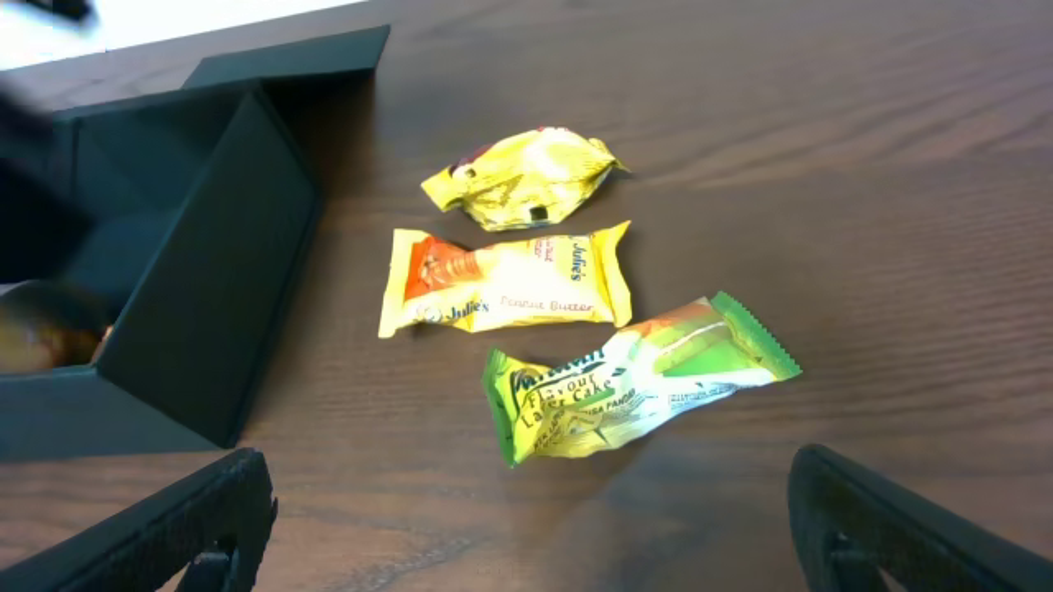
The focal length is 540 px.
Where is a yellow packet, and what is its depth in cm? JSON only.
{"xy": [538, 280], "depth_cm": 25.0}
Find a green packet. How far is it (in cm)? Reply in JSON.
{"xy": [681, 359], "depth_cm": 20.9}
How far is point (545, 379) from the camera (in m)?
0.199
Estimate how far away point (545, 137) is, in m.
0.292
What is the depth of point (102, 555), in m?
0.062
